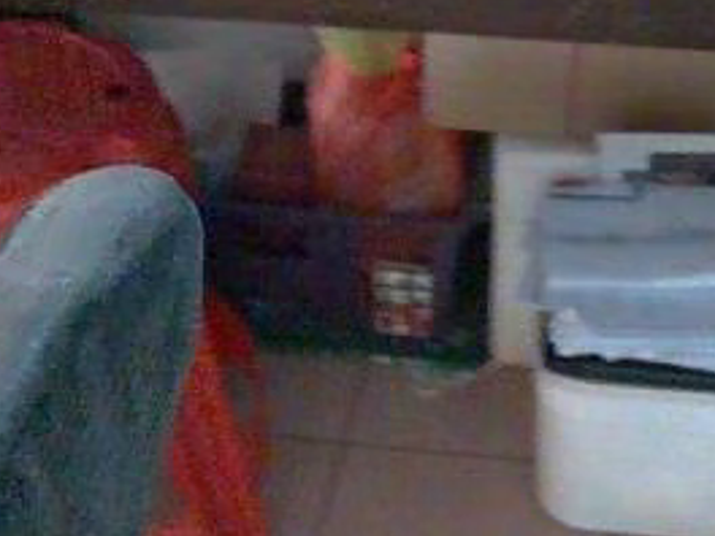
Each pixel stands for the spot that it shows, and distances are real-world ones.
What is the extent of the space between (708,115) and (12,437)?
3.423 feet

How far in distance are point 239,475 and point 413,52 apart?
0.449m

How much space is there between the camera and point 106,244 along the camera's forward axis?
0.084 meters

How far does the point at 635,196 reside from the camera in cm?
101.9

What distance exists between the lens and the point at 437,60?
105.3cm

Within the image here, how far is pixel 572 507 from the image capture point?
1058 millimetres

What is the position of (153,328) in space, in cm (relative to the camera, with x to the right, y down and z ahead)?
(-1.6, 0.5, 9.1)

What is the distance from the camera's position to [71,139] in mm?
808

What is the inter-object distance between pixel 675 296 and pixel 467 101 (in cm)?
29.2

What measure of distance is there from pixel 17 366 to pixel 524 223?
105.2 cm

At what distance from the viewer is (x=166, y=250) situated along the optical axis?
0.306 feet

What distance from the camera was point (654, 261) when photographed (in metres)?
0.948

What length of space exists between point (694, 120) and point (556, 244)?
0.201 meters

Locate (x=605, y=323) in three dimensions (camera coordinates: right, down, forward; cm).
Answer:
(20.9, 4.6, 91.5)

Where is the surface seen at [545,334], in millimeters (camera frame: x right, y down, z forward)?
(162, 55, 935)

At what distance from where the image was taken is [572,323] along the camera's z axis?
919 millimetres

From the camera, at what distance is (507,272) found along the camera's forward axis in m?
1.163
